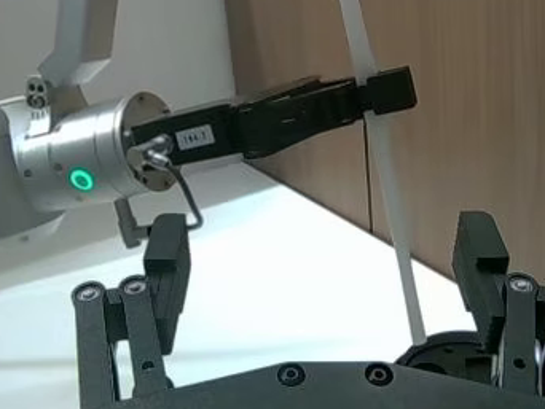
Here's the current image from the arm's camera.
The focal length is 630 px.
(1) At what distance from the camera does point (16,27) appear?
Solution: roughly 84.4 centimeters
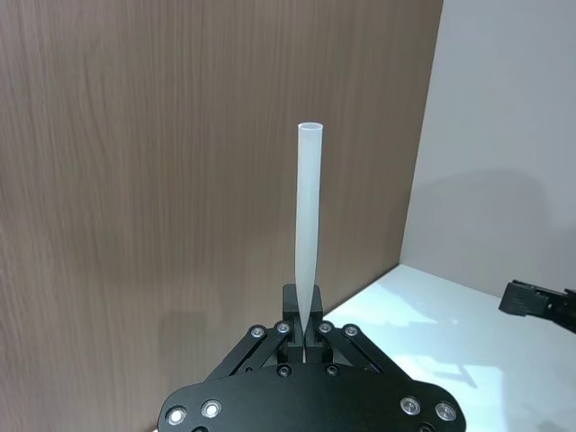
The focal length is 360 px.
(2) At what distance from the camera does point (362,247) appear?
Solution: roughly 67.7 centimeters
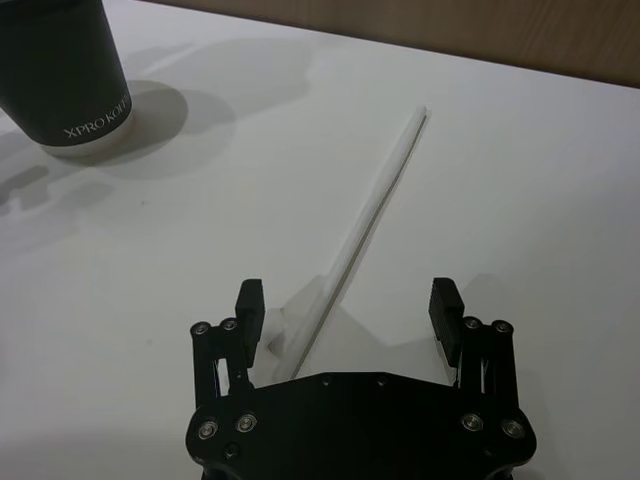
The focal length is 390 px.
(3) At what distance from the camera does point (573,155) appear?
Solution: roughly 26.3 centimeters
